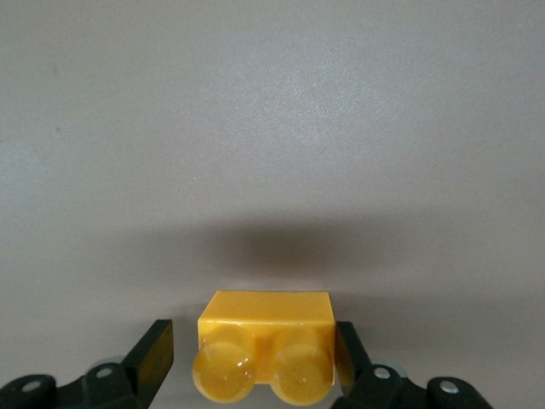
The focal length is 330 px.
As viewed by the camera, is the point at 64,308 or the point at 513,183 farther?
the point at 64,308

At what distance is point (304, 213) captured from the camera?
0.573 feet

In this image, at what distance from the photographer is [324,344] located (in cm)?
14.1

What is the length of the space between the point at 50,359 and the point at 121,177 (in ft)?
0.381

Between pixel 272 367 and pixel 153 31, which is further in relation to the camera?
pixel 153 31

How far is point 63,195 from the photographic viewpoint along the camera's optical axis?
0.180m

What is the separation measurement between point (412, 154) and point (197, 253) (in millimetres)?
125

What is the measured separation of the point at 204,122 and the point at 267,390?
0.153 m

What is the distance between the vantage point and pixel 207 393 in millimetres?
132

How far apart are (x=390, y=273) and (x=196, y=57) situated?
0.498 feet

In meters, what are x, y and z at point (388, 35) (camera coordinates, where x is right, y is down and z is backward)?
(0.057, -0.086, -0.163)

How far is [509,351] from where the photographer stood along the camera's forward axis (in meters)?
0.176

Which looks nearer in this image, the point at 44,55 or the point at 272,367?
the point at 272,367

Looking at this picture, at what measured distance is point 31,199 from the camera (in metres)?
0.182

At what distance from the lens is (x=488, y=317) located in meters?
0.175

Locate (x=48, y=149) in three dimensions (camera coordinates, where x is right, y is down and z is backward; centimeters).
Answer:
(-12.4, -3.2, -17.8)

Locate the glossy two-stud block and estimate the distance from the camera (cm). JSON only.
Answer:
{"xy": [266, 351], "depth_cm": 14.6}

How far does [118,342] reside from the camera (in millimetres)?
188
